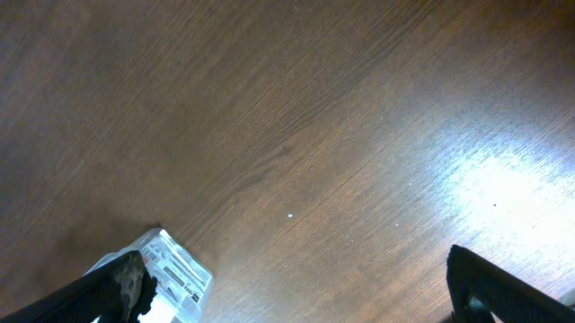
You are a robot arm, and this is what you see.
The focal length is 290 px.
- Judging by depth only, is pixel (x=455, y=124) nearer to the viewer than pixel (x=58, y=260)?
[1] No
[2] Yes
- 2
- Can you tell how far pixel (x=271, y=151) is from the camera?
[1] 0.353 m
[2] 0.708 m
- 1
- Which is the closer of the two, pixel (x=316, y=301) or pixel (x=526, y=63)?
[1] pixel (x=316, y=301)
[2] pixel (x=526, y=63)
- 2
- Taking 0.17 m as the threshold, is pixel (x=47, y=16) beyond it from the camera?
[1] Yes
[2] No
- 1
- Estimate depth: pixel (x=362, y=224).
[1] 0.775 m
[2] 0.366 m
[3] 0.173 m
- 2
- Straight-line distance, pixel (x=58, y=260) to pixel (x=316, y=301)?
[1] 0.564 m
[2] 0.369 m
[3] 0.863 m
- 2
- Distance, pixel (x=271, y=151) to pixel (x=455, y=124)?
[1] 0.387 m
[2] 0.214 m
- 2
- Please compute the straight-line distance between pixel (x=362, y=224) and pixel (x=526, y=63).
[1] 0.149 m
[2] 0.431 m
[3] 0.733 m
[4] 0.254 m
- 4
